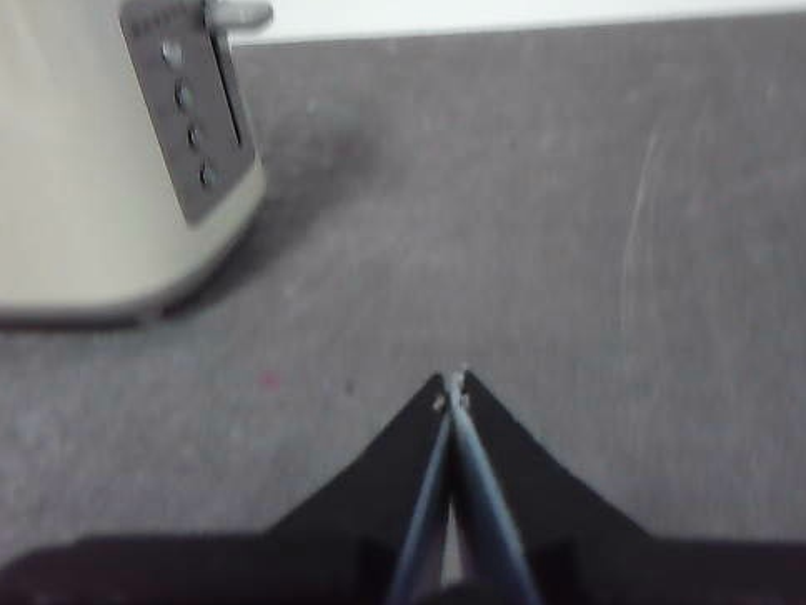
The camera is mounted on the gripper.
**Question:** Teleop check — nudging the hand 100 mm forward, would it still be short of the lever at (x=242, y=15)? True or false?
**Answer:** true

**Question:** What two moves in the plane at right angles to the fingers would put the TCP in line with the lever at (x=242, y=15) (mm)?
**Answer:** left by 100, then up by 45

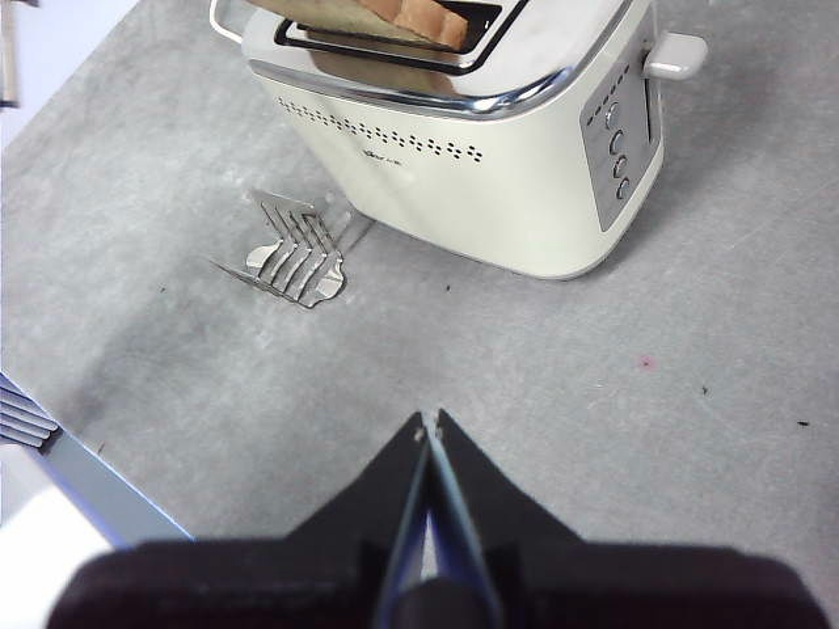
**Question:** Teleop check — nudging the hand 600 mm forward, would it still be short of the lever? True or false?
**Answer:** false

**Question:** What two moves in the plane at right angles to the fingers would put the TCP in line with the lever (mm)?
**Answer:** right by 130, then up by 87

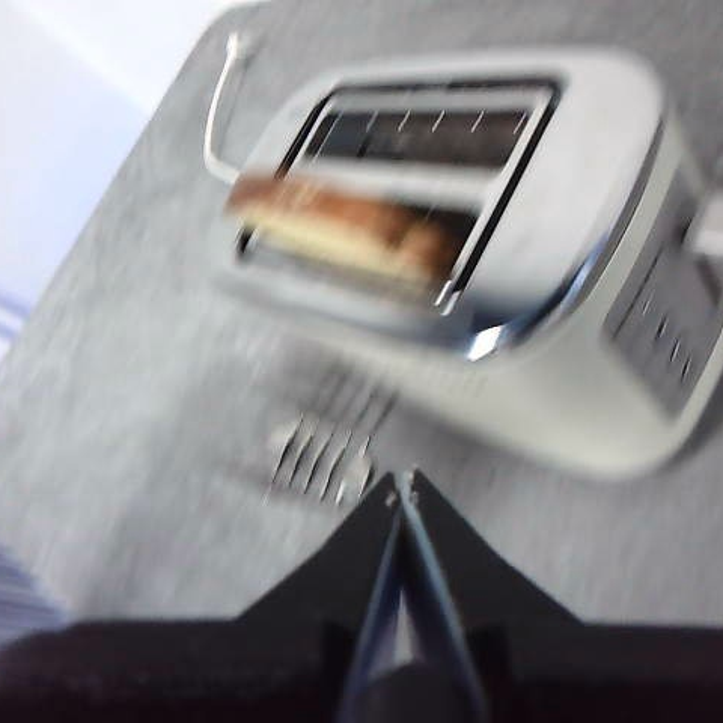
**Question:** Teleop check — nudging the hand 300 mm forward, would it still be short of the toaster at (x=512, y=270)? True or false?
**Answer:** false

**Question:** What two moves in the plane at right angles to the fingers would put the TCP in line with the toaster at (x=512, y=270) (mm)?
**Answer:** right by 41, then up by 10

